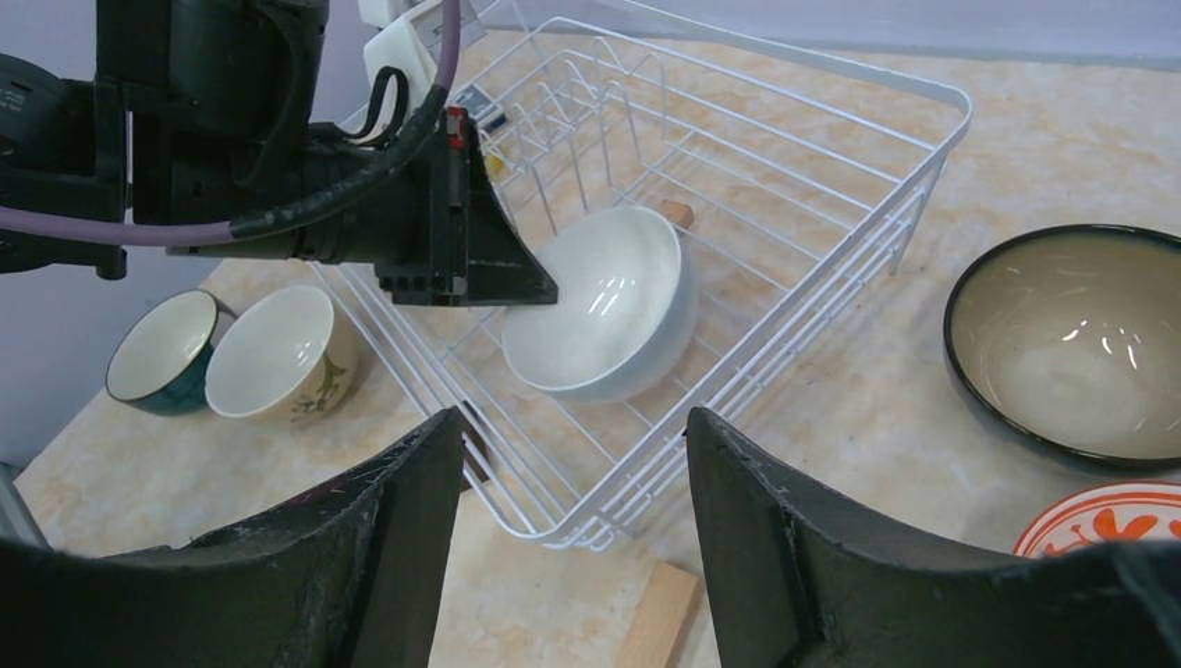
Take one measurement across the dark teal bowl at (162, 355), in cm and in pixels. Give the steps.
True size ≈ 11.4 cm
Edges: (148, 412), (189, 291)
Size in the image = sqrt((189 - 148)^2 + (412 - 291)^2) = 128 px
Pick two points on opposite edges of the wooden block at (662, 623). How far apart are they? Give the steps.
True size ≈ 2.7 cm
Edges: (635, 612), (684, 633)
Size in the image = sqrt((684 - 635)^2 + (633 - 612)^2) = 53 px
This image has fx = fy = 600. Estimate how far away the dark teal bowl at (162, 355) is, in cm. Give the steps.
Depth = focal length * true size / size in the image = 600 * 11.4 / 128 = 53.4 cm
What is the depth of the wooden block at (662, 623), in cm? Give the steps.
Depth = focal length * true size / size in the image = 600 * 2.7 / 53 = 30.6 cm
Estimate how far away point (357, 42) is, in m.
0.763
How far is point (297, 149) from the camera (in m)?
0.245
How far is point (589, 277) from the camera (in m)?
0.373
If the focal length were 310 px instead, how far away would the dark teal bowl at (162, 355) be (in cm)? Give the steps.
Depth = focal length * true size / size in the image = 310 * 11.4 / 128 = 27.6 cm
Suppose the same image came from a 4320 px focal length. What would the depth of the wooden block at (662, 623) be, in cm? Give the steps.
Depth = focal length * true size / size in the image = 4320 * 2.7 / 53 = 220.1 cm
